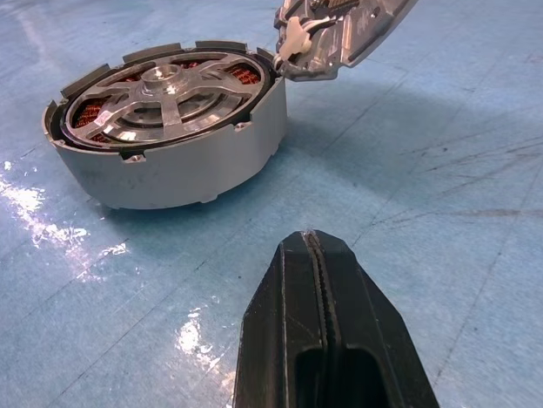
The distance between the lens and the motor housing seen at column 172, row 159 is 11 centimetres.
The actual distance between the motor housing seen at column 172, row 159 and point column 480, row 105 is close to 14 centimetres.
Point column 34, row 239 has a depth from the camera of 14 centimetres.
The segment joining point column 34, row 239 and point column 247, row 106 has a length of 10 centimetres.
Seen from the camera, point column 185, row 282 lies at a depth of 11 centimetres.
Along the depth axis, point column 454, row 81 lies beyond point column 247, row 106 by 5 centimetres.
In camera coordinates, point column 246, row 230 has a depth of 13 centimetres.
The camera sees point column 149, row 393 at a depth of 9 centimetres.
